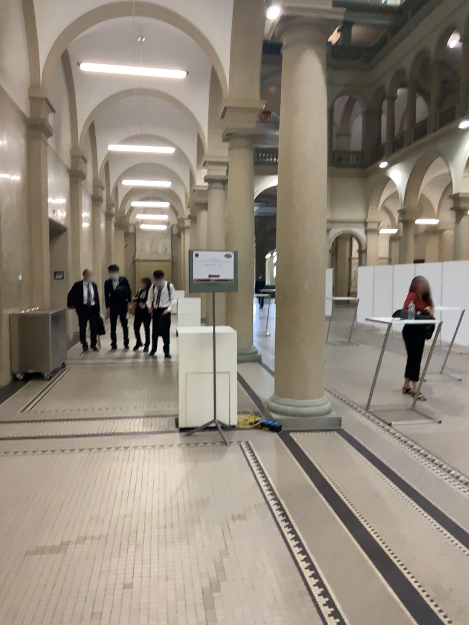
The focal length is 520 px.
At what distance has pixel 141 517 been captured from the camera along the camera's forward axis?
11.0 feet

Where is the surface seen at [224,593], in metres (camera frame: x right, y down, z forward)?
(-0.04, 1.38, 2.49)

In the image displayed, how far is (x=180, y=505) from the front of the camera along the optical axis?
3.51 metres

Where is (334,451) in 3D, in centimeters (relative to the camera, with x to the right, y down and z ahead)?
(90, 130, 463)

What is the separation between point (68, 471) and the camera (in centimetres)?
409

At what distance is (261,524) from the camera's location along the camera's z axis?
3252 millimetres

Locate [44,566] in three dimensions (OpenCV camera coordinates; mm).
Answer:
(-1009, 1388, 2764)

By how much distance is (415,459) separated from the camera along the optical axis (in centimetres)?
448

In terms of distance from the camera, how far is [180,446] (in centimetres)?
483

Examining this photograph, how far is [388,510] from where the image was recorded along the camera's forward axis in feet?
11.3

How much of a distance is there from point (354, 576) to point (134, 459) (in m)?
2.28

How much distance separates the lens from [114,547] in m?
2.98

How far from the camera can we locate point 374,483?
3.92m

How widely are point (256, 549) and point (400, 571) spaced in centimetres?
78
